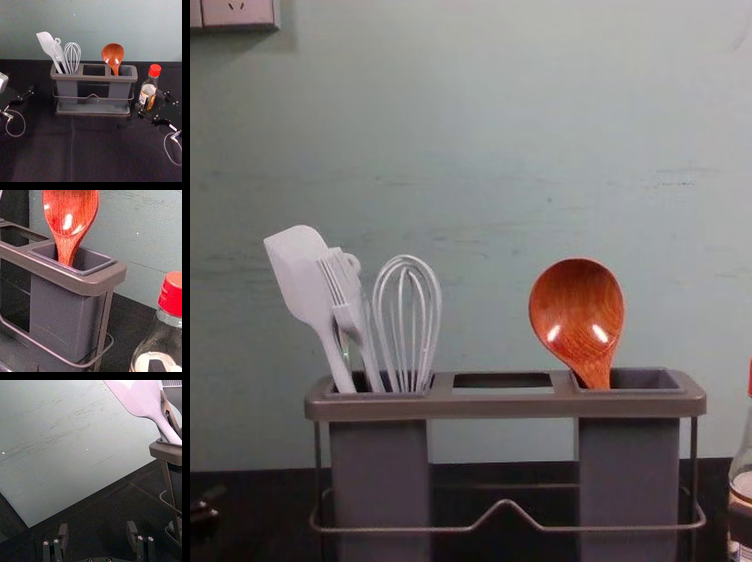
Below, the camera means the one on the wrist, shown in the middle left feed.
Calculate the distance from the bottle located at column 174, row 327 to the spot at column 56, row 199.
~6.0 in
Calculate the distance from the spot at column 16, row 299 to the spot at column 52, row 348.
~9.3 in
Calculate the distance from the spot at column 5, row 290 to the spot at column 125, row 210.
~17.5 in
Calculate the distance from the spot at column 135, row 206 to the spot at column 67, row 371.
~24.0 in
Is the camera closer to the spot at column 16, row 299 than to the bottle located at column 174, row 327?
no
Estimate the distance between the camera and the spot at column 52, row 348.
~10.1 in
